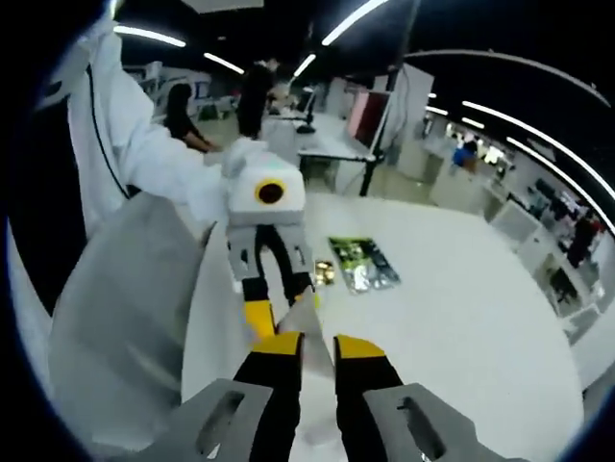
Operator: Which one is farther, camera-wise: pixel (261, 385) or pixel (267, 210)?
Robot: Pixel (267, 210)
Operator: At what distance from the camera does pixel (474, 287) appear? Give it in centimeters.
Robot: Roughly 42.8 centimetres
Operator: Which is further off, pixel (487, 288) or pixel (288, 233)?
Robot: Pixel (487, 288)
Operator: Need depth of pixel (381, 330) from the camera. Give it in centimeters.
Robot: Roughly 31.1 centimetres
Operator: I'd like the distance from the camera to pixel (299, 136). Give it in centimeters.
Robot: Roughly 76.2 centimetres
